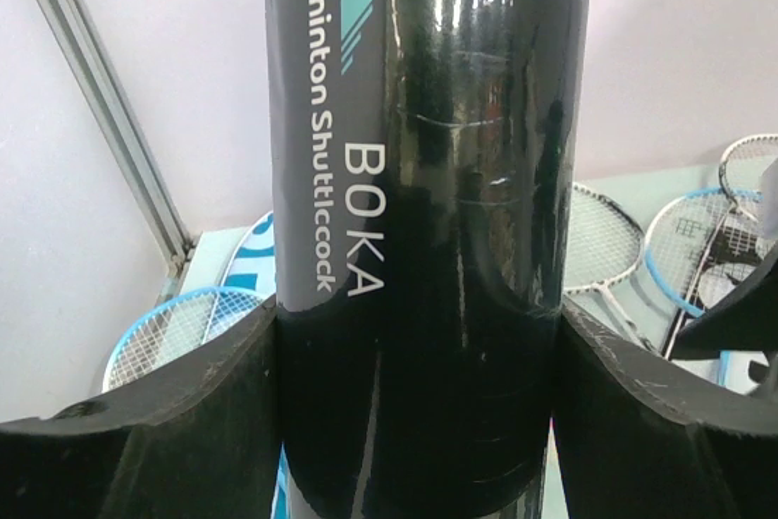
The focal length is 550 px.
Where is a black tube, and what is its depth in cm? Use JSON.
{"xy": [427, 19], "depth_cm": 8.5}
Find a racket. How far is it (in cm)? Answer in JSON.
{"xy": [192, 319], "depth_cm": 60.3}
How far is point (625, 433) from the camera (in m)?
0.086
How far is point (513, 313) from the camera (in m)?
0.102
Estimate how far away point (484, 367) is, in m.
0.101
